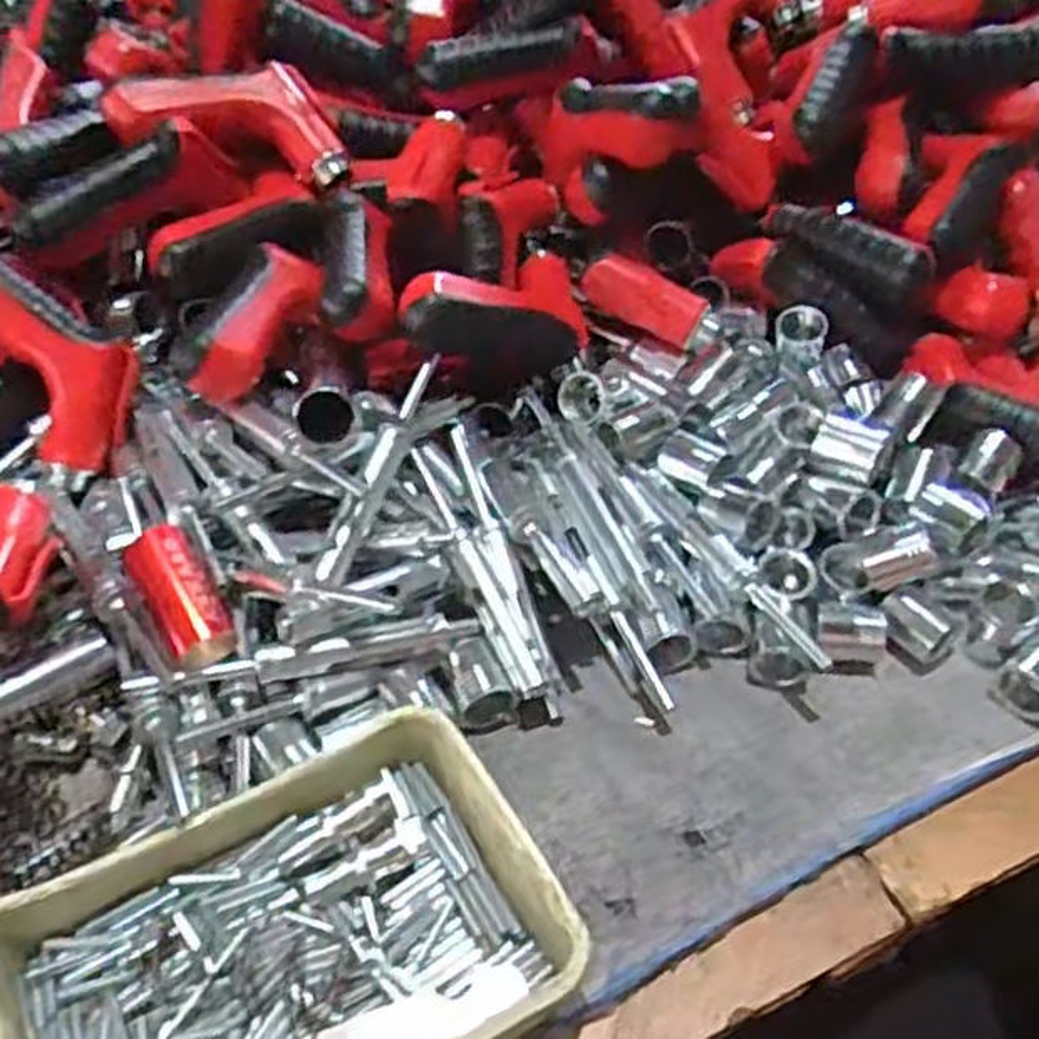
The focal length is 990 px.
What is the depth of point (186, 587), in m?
0.43
